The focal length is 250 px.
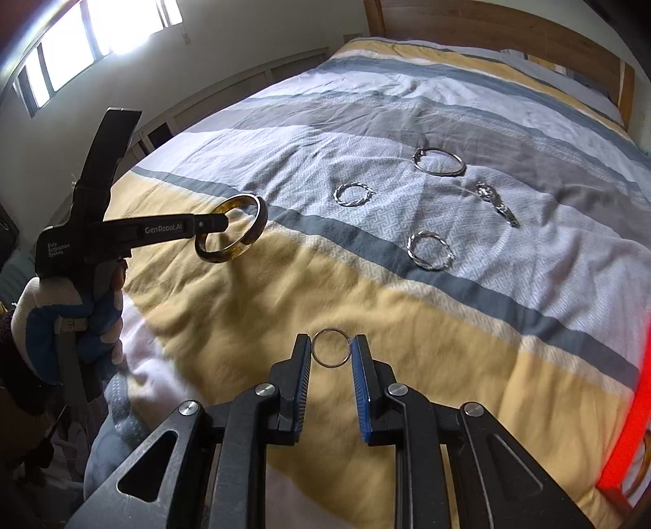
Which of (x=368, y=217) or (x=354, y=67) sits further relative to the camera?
(x=354, y=67)

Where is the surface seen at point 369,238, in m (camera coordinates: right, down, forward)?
(0.033, -0.034, 0.215)

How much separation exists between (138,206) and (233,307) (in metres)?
0.383

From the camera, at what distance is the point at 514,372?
0.131 m

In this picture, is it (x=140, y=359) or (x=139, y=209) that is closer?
(x=140, y=359)

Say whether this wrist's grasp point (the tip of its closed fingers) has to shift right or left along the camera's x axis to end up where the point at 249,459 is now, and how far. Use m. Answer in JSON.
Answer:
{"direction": "left", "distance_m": 0.020}

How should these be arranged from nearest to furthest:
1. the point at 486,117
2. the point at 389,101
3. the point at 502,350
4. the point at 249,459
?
the point at 249,459, the point at 502,350, the point at 486,117, the point at 389,101

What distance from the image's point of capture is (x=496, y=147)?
0.278 m

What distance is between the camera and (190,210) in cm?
30.5

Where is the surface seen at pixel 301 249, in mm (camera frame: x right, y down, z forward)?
(-27, -25, 225)

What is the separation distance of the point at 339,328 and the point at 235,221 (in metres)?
0.171

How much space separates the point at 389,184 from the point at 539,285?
0.603 feet

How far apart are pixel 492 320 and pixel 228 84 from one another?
5.527 feet

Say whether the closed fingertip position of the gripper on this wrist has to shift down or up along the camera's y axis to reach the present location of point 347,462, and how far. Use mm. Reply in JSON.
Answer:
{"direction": "down", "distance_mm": 72}

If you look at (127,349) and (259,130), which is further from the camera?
(259,130)

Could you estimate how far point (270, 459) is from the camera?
0.130 metres

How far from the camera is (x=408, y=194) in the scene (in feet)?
0.776

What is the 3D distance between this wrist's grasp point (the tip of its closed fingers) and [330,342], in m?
0.038

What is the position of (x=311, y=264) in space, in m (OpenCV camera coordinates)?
(-0.017, -0.011, 0.212)

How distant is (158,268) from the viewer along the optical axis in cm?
24.8

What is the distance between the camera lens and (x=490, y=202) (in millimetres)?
223

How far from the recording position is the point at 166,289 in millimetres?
232

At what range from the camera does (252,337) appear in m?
0.179

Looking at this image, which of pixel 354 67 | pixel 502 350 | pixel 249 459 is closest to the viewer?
pixel 249 459

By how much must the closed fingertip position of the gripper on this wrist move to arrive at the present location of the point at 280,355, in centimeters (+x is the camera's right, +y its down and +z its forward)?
(-3.7, 1.8, 3.7)

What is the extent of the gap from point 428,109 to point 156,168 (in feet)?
2.091

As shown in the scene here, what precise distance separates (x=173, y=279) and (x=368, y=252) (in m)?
0.205
